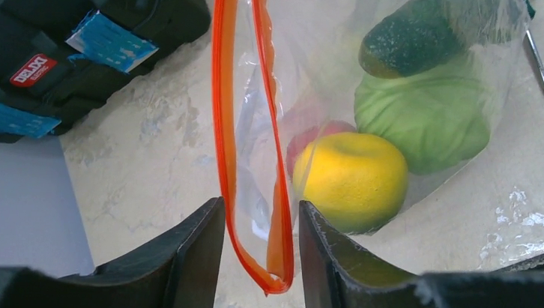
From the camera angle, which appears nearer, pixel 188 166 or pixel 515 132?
pixel 515 132

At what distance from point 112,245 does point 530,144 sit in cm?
58.0

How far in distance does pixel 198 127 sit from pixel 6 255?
345 millimetres

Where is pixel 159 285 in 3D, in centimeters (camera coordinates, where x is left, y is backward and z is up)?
(2.2, -6.4, -2.6)

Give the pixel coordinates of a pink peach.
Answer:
(309, 133)

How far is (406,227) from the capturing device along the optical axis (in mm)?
335

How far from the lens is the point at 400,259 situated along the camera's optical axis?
335 millimetres

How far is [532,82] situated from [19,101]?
1.986 feet

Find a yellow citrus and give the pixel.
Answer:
(349,180)

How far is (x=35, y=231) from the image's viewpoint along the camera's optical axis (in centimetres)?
52.9

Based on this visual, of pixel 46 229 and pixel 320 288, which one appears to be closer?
pixel 320 288

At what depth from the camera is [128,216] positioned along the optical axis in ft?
1.71

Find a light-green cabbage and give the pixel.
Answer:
(420, 116)

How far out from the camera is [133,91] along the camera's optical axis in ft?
1.76

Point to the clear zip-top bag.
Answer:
(308, 37)

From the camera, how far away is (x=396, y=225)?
0.34 meters

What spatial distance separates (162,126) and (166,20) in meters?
0.17

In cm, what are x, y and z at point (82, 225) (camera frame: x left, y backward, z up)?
(34.2, -58.7, -13.0)

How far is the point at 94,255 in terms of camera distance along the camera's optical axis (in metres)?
0.56

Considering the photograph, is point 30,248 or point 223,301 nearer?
point 223,301

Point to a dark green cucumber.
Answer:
(405, 37)

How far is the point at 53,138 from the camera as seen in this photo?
62.5 centimetres

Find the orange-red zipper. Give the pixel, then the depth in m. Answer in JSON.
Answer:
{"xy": [222, 82], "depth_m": 0.162}
